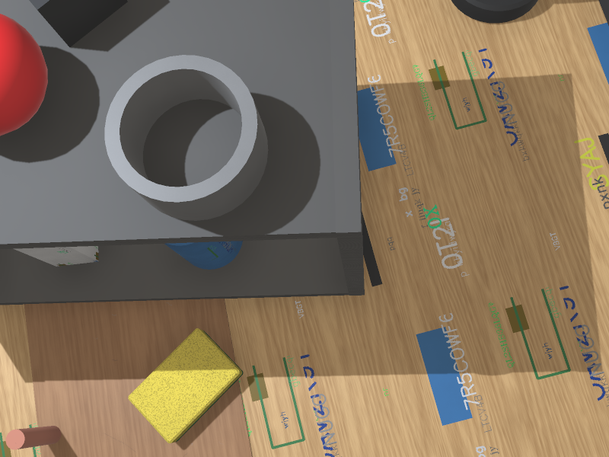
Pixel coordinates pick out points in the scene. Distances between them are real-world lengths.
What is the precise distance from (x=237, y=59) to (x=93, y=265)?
1.206 feet

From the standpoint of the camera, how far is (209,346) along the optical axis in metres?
0.747

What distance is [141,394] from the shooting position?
29.22 inches

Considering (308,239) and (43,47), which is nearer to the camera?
(43,47)

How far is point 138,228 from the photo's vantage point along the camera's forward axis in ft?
1.600

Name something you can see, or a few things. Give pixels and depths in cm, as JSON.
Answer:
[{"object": "cylinder", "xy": [33, 437], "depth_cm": 70.3}]

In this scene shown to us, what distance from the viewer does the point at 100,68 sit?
0.516 m

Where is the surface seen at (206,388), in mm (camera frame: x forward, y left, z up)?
(738, 98, -160)

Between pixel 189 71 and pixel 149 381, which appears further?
pixel 149 381

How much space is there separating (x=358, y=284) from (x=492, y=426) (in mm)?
201

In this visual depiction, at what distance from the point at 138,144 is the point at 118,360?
1.180 feet

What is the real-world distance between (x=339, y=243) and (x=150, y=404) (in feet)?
1.103

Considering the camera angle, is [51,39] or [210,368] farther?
[210,368]

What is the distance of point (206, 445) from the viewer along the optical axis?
2.464ft

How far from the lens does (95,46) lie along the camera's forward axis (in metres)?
0.520

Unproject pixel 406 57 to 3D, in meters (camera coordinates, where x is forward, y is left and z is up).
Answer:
(0.828, -0.114, 0.192)

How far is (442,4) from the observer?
838 millimetres

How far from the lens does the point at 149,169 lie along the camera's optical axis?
1.628 ft
